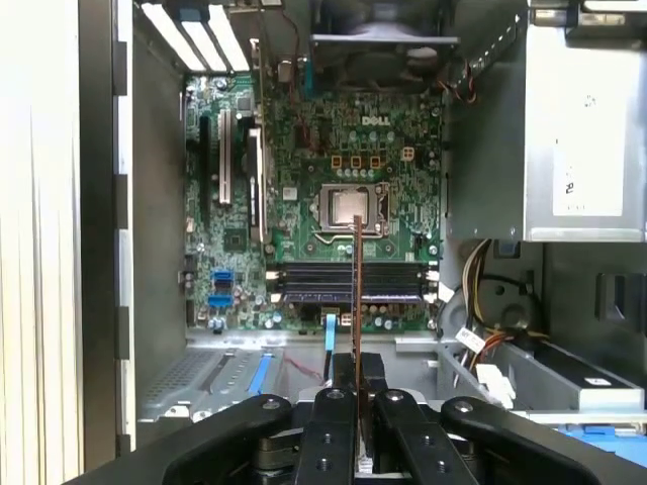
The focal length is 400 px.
- What's the depth to the CPU socket @ 354,207?
- about 379 millimetres
- How far is the green motherboard @ 304,152 from where the picture was taken?
- about 382 millimetres
- So how much further back is the surface at 324,180 than the surface at 327,14, then?
- about 142 millimetres
